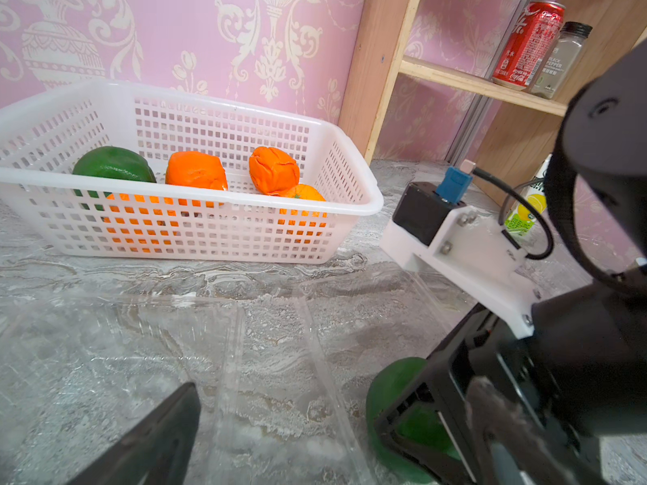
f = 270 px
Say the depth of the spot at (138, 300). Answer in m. Roughly 0.260 meters
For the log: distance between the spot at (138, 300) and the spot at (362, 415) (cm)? Roughly 22.1 centimeters
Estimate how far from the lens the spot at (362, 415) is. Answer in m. Roughly 0.224 meters
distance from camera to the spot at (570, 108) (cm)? Roughly 8.6 centimeters
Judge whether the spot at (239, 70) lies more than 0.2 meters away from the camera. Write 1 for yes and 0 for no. 1
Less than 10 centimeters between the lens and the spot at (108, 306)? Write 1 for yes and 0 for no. 0
